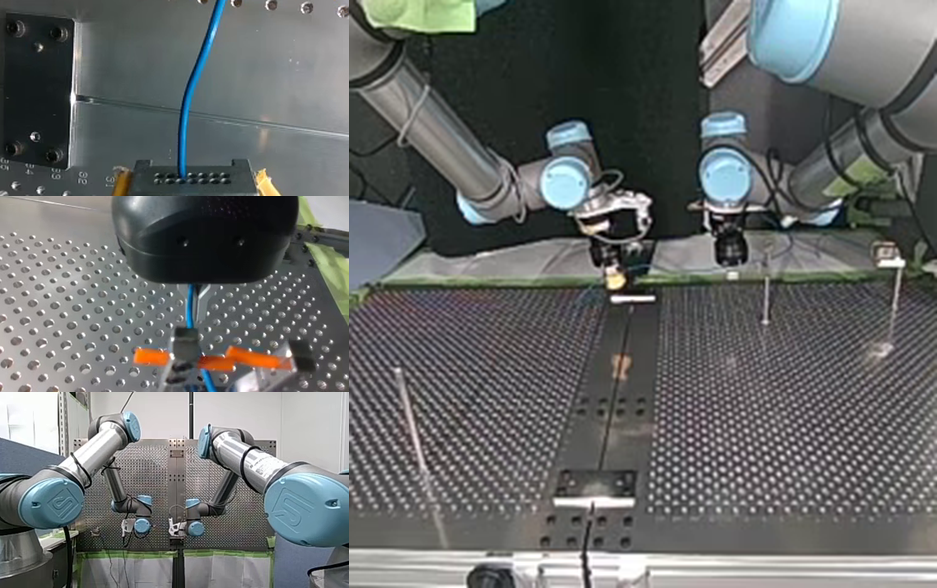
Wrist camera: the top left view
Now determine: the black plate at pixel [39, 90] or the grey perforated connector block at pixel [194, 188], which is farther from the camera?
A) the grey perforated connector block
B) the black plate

B

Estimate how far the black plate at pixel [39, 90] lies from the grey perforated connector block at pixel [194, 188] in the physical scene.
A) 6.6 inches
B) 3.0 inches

A

